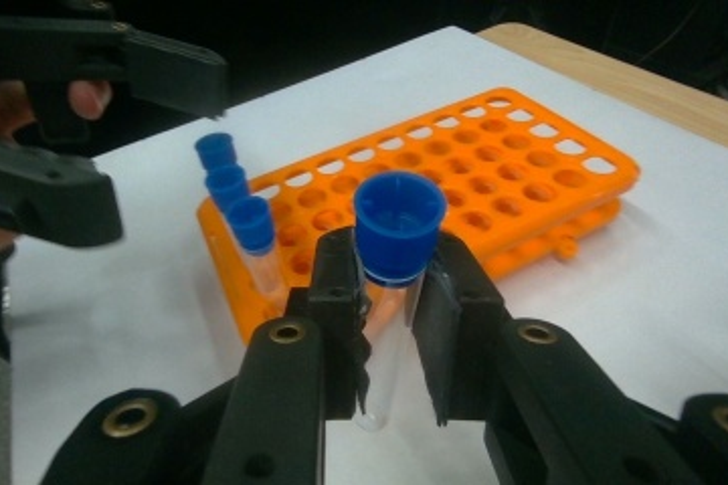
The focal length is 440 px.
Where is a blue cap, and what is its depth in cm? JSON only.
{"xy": [225, 180], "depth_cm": 17.1}
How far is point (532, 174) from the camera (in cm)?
25.6
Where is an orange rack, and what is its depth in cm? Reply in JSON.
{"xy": [532, 178], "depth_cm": 25.4}
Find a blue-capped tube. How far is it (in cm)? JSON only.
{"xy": [401, 207], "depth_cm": 7.1}
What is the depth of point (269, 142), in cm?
39.8
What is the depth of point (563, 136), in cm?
27.9
